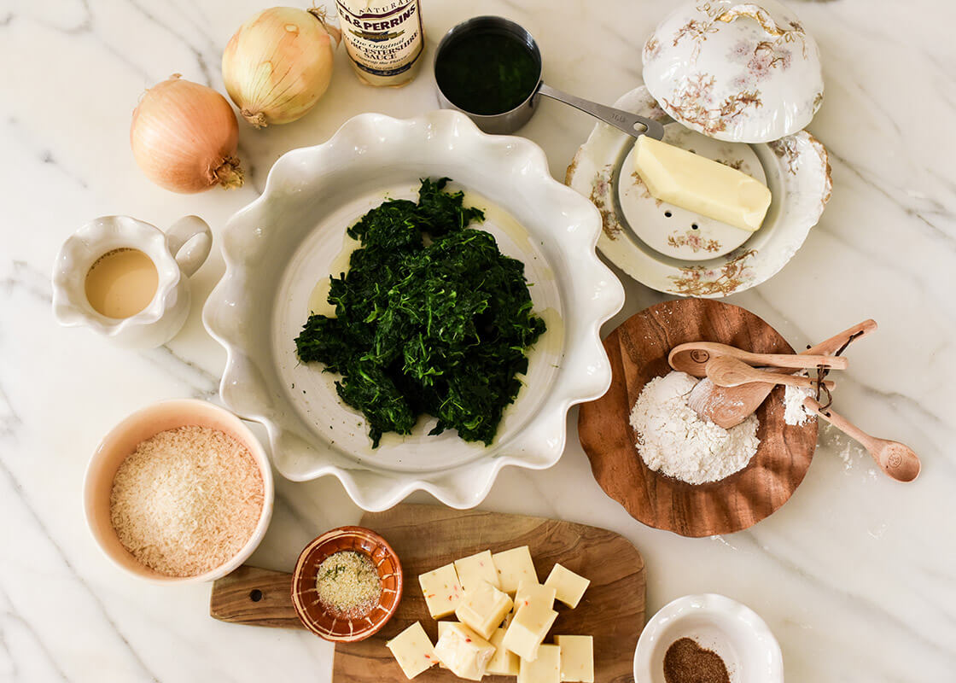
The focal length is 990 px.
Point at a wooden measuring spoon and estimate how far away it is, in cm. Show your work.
Location: (754, 392)
Edges: (697, 413), (875, 323)
Size in pixels = sqrt((875 - 697)^2 + (413 - 323)^2) = 199 px
Actual size: about 14.3 cm
Distance = focal length * actual size / size in pixels = 990 * 14.3 / 199 = 71.1 cm
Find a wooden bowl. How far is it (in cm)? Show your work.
Location: (669, 492)
Edges: (644, 310), (734, 530)
Size in pixels = sqrt((734 - 644)^2 + (530 - 310)^2) = 238 px
Actual size: about 17.4 cm
Distance = focal length * actual size / size in pixels = 990 * 17.4 / 238 = 72.4 cm
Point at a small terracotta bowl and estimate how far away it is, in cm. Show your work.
Location: (129, 443)
Edges: (87, 523), (247, 429)
Size in pixels = sqrt((247 - 87)^2 + (523 - 429)^2) = 186 px
Actual size: about 13.2 cm
Distance = focal length * actual size / size in pixels = 990 * 13.2 / 186 = 70.3 cm
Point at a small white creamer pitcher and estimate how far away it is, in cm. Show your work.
Location: (166, 260)
Edges: (55, 299), (207, 254)
Size in pixels = sqrt((207 - 55)^2 + (299 - 254)^2) = 159 px
Actual size: about 11.3 cm
Distance = focal length * actual size / size in pixels = 990 * 11.3 / 159 = 70.4 cm
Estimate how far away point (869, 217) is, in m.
0.773
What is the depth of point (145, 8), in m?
0.777
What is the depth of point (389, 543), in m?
0.729
